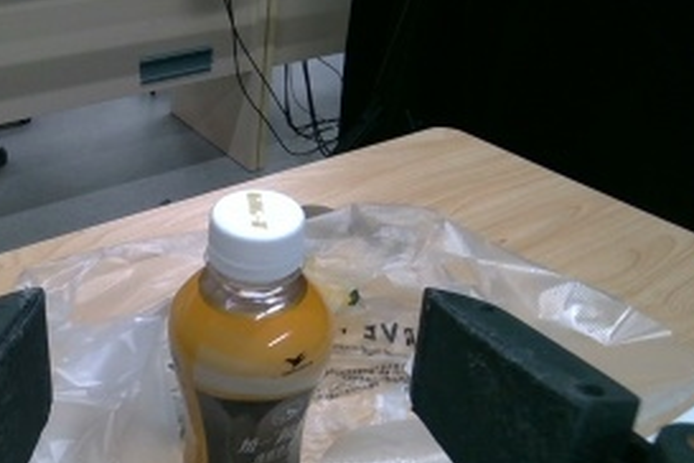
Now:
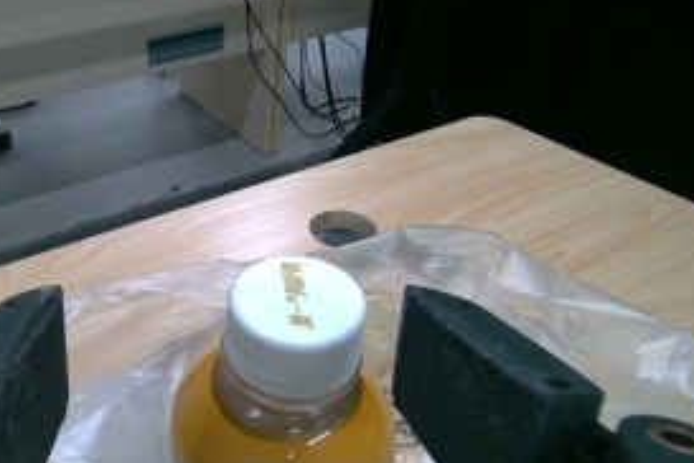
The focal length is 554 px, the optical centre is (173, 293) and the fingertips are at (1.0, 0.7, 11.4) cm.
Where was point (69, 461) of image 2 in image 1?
[83, 381]
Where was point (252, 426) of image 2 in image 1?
[227, 309]
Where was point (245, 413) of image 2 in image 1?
[221, 300]
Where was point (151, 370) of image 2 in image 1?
[150, 316]
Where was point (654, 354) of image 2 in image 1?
[553, 299]
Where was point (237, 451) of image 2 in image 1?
[216, 327]
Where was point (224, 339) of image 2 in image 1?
[208, 248]
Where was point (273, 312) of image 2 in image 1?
[241, 221]
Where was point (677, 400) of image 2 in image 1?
[569, 334]
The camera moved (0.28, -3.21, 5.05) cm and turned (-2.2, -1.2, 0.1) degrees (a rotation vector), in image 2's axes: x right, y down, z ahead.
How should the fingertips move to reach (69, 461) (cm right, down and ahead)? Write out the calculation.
Same point in image 1: (83, 381)
Lens distortion: small
Without the rotation = (83, 381) rotated by (2.2, 1.2, -0.1) degrees = (95, 359)
Shift in y = 359 - 461 = -102 px
Pixels from centre = 359 - 293 = 66 px
Depth = (focal length * move down - pixels from centre * move ahead) / shift = (554 * (-3.21) - 66 * 5.05) / (-102) = (-1778.34 - 333.3) / (-102) = -2111.64 / (-102) = 20.7 cm
Right of the camera = (x - centre x) * depth / focal length = (69 - 173) * 20.7 / 554 = -3.9 cm
Down from the camera = (y - centre y) * depth / focal length = (461 - 293) * 20.7 / 554 = 6.3 cm
Offset = (right, down, depth) - fingertips = (-3.9, 6.3, 20.7) - (1.0, 0.7, 11.4) = (-4.9, 5.6, 9.3) cm
Would the fingertips close on that exact spot? no
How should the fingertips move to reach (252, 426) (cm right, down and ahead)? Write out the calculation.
Same point in image 1: (227, 309)
Lens distortion: small
Without the rotation = (227, 309) rotated by (2.2, 1.2, -0.1) degrees = (239, 288)
Shift in y = 288 - 426 = -138 px
Pixels from centre = 288 - 293 = -5 px
Depth = (focal length * move down - pixels from centre * move ahead) / shift = (554 * (-3.21) - (-5) * 5.05) / (-138) = (-1778.34 - (-25.25)) / (-138) = -1753.09 / (-138) = 12.7 cm
Right of the camera = (x - centre x) * depth / focal length = (252 - 173) * 12.7 / 554 = 1.8 cm
Down from the camera = (y - centre y) * depth / focal length = (426 - 293) * 12.7 / 554 = 3.0 cm
Offset = (right, down, depth) - fingertips = (1.8, 3.0, 12.7) - (1.0, 0.7, 11.4) = (0.8, 2.3, 1.3) cm
Would the fingertips close on that exact spot? no
